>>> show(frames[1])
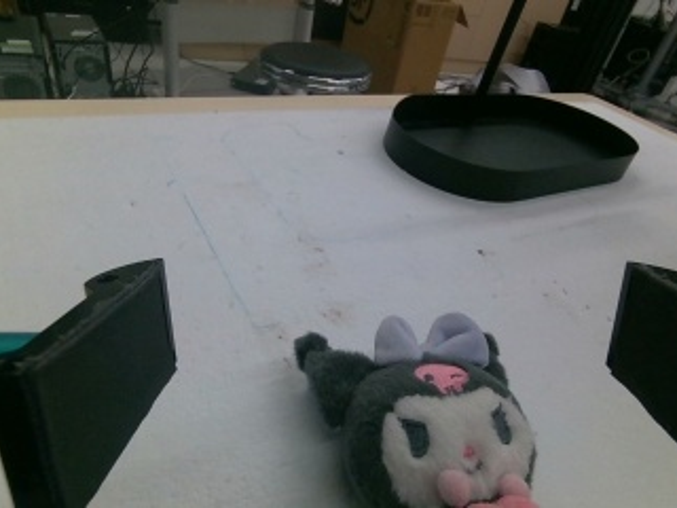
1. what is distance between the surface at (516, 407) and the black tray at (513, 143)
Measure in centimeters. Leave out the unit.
40.3
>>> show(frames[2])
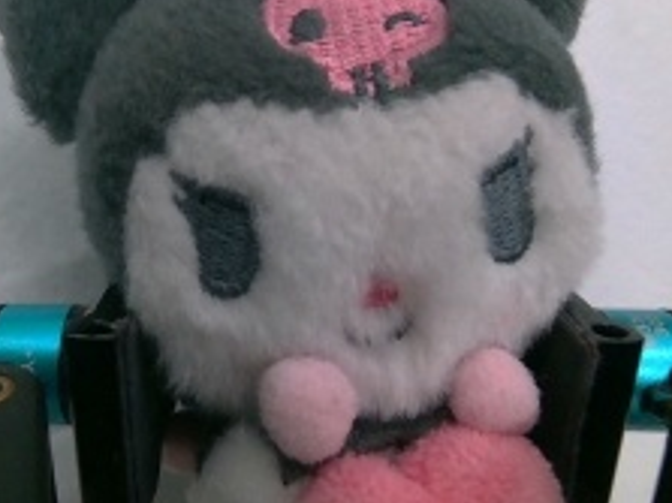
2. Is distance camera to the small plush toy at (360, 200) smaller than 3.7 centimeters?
no
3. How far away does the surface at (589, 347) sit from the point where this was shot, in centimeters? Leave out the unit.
7.5
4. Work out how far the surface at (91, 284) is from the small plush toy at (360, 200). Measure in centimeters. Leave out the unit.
7.9
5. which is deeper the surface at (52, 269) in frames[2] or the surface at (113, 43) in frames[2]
surface at (52, 269) in frames[2]
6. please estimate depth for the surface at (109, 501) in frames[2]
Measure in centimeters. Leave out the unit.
7.0
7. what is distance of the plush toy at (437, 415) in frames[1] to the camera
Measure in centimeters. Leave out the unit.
14.6
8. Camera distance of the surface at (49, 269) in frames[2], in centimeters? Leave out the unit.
11.6
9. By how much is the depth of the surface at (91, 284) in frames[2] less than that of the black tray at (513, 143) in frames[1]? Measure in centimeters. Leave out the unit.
38.0
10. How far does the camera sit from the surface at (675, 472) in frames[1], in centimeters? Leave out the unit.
20.4
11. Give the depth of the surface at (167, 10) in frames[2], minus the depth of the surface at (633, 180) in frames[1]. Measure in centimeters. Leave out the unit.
-41.3
